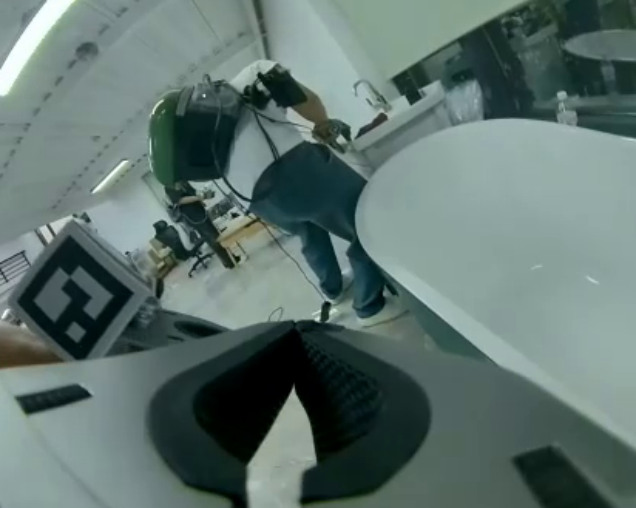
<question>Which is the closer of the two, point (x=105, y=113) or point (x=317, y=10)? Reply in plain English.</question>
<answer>Looking at point (x=105, y=113) and point (x=317, y=10), the camera sits closer to point (x=317, y=10).</answer>
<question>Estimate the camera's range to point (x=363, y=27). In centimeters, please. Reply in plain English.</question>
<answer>The distance between the lens and point (x=363, y=27) is 108.9 cm.</answer>
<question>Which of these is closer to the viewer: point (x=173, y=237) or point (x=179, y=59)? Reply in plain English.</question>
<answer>Point (x=173, y=237) and point (x=179, y=59) differ in depth, and the closer of them is point (x=179, y=59).</answer>
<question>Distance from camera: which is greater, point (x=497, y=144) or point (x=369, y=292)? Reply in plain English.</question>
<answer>Of point (x=497, y=144) and point (x=369, y=292), the one with the larger depth is point (x=369, y=292).</answer>
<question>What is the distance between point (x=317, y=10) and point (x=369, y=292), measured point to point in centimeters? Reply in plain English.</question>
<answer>A string stretched from point (x=317, y=10) to point (x=369, y=292) would measure 188.8 cm.</answer>
